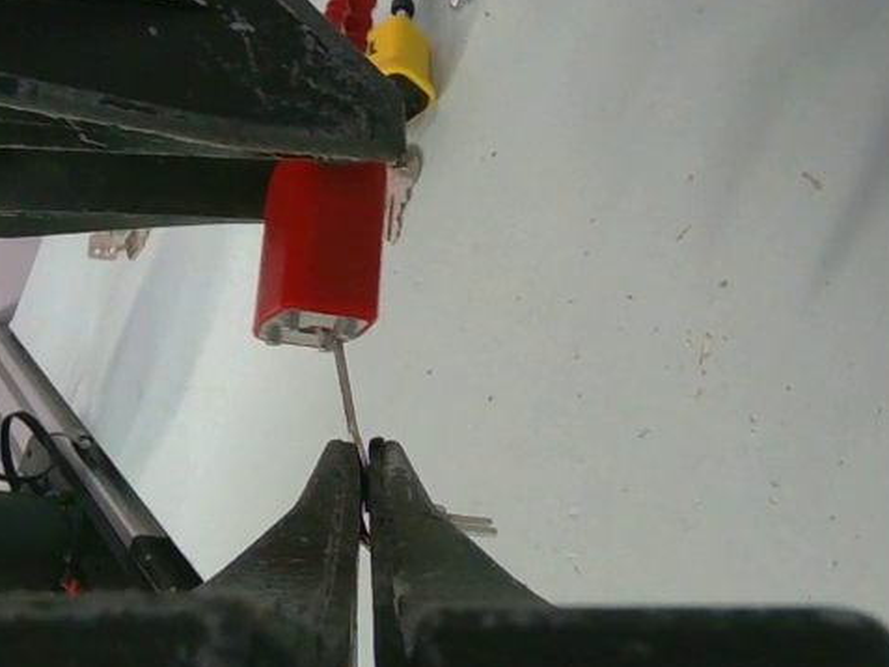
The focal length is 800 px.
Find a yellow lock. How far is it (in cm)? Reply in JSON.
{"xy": [399, 43], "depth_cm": 32.8}
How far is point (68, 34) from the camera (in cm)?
11.4
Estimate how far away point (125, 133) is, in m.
0.122
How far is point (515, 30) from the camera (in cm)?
31.3
